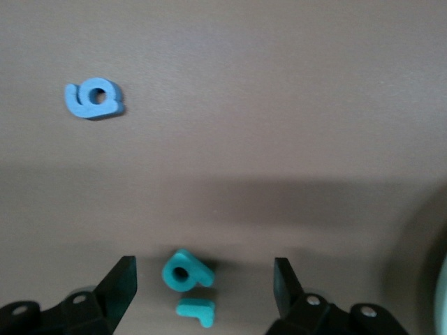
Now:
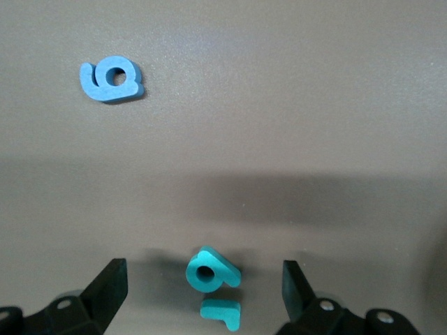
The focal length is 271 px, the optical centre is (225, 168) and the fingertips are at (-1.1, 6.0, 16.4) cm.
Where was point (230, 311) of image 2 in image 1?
[204, 309]
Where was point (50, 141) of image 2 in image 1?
[39, 153]
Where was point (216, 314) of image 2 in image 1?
[191, 312]
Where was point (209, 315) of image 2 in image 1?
[184, 313]
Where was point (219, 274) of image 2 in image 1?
[193, 275]
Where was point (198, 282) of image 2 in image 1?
[173, 282]
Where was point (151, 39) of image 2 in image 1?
[129, 62]
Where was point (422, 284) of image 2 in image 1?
[382, 277]
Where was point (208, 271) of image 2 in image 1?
[183, 272]
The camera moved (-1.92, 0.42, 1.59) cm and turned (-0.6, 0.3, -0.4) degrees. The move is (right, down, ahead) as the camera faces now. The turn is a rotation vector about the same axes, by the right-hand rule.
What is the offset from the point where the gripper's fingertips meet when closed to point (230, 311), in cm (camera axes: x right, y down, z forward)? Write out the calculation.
In image 1: (204, 309)
Lens distortion: small
Without the rotation = (204, 309) rotated by (0.6, -0.3, 0.4) degrees = (202, 305)
Parallax in x = 202 - 230 = -28 px
Pixels from centre = 202 - 225 = -23 px
Depth = (focal length × move right - pixels from centre × move ahead) / parallax = (271 × (-1.92) - (-23) × 1.59) / (-28) = (-520.32 - (-36.57)) / (-28) = -483.75 / (-28) = 17.3 cm
Right of the camera = (x - centre x) × depth / focal length = (230 - 225) × 17.3 / 271 = 0.3 cm
Down from the camera = (y - centre y) × depth / focal length = (311 - 168) × 17.3 / 271 = 9.1 cm
From the fingertips = (right, down, depth) - fingertips = (0.3, 9.1, 17.3) - (-1.1, 6.0, 16.4) = (1.4, 3.1, 0.9) cm
Between the fingers? no
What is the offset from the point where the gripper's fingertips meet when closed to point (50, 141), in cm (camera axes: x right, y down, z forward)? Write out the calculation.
In image 1: (39, 153)
Lens distortion: small
Without the rotation = (39, 153) rotated by (0.6, -0.3, 0.4) degrees = (37, 149)
Parallax in x = 37 - 50 = -13 px
Pixels from centre = 37 - 225 = -188 px
Depth = (focal length × move right - pixels from centre × move ahead) / parallax = (271 × (-1.92) - (-188) × 1.59) / (-13) = (-520.32 - (-298.92)) / (-13) = -221.4 / (-13) = 17.0 cm
Right of the camera = (x - centre x) × depth / focal length = (50 - 225) × 17.0 / 271 = -11.0 cm
Down from the camera = (y - centre y) × depth / focal length = (141 - 168) × 17.0 / 271 = -1.7 cm
From the fingertips = (right, down, depth) - fingertips = (-11.0, -1.7, 17.0) - (-1.1, 6.0, 16.4) = (-9.9, -7.7, 0.6) cm
Between the fingers? no
